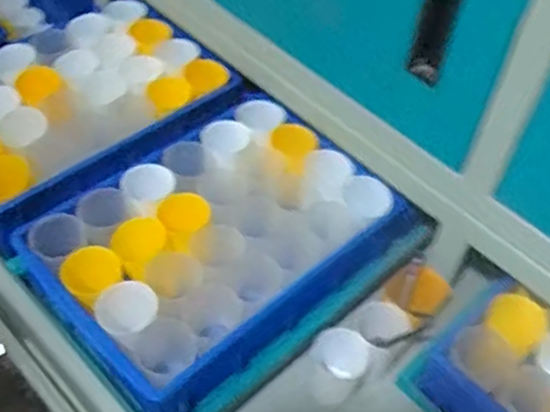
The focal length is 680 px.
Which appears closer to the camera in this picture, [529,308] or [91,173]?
[529,308]

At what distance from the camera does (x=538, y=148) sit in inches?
26.28

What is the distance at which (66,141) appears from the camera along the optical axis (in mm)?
1038

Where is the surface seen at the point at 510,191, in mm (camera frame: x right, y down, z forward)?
(245, -15, 708)

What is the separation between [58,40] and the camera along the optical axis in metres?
1.047

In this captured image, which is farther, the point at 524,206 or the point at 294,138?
the point at 294,138

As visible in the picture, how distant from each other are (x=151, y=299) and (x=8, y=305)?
0.267 metres

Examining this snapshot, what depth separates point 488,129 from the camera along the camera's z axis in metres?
0.697

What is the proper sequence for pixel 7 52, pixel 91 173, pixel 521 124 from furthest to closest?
1. pixel 7 52
2. pixel 91 173
3. pixel 521 124

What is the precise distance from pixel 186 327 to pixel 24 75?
50.5 centimetres

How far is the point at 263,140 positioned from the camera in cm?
91.5

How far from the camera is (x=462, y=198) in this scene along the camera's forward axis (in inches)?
29.70

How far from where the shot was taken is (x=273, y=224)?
0.831 meters

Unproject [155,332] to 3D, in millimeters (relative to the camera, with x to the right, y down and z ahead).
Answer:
(-129, 136, 732)

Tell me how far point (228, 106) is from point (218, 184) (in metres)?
0.139

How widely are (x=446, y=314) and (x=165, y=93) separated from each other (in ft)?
1.676

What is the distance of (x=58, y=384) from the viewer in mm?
880

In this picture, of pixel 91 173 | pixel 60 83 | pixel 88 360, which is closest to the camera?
pixel 88 360

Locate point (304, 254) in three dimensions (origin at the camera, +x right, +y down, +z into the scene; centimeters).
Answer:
(3.6, 6.0, 83.8)

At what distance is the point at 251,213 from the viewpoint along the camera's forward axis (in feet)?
2.694

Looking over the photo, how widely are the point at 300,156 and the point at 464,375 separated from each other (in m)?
0.357

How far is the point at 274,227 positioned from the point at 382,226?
140mm

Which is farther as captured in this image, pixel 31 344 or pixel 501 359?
pixel 31 344
